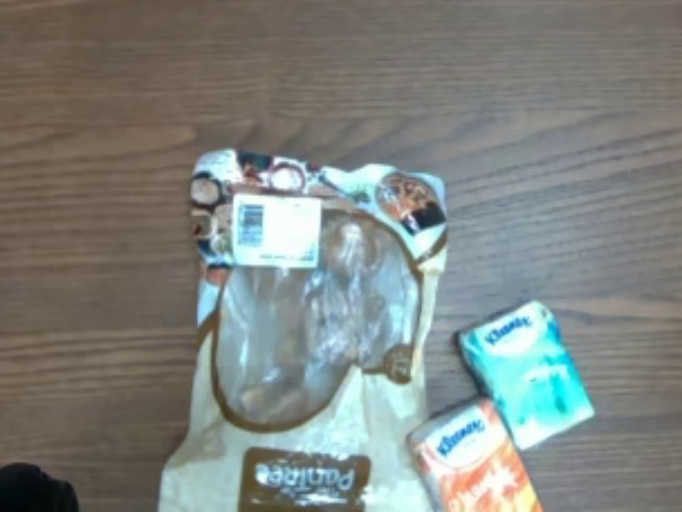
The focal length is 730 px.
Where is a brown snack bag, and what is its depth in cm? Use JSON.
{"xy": [290, 474], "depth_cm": 39.6}
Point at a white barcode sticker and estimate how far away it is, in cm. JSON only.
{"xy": [274, 218], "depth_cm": 41.0}
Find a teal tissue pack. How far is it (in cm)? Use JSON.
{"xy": [514, 351], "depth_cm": 41.3}
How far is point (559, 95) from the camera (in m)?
0.468
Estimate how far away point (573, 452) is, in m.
0.438
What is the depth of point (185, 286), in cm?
43.4
